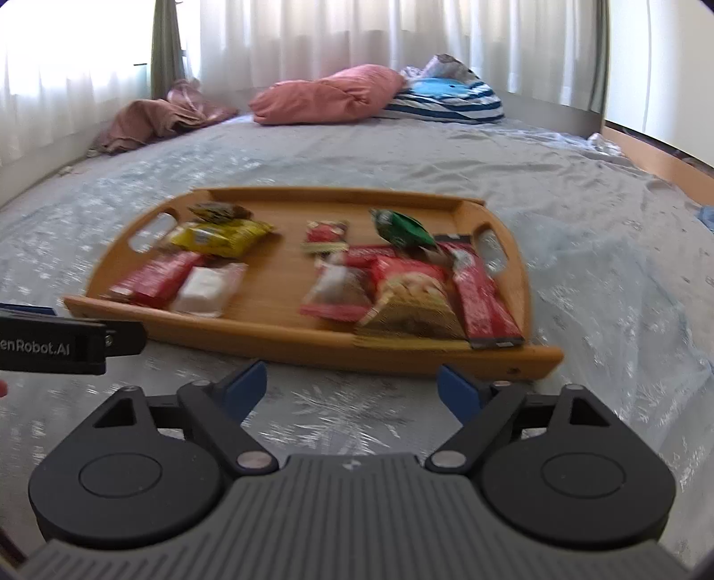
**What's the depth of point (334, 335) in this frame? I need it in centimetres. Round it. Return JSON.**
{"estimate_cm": 18}

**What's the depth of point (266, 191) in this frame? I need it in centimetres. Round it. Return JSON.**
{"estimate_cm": 39}

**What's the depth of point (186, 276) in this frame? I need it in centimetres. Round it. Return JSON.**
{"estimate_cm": 25}

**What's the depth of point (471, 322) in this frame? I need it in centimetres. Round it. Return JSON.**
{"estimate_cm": 19}

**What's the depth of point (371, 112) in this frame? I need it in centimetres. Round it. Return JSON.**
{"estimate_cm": 99}

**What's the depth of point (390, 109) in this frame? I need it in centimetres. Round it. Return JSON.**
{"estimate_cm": 110}

